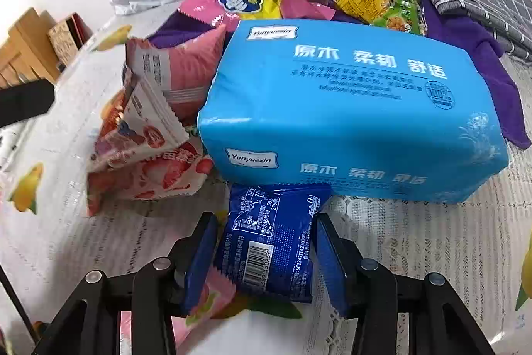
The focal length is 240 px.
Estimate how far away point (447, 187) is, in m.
0.098
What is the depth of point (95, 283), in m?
0.057
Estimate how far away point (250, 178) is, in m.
0.127
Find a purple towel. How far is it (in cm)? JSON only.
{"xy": [177, 28], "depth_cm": 18.8}
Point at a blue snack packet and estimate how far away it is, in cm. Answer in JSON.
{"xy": [262, 253], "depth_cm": 10.5}
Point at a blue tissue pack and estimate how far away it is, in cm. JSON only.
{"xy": [365, 110], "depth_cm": 8.6}
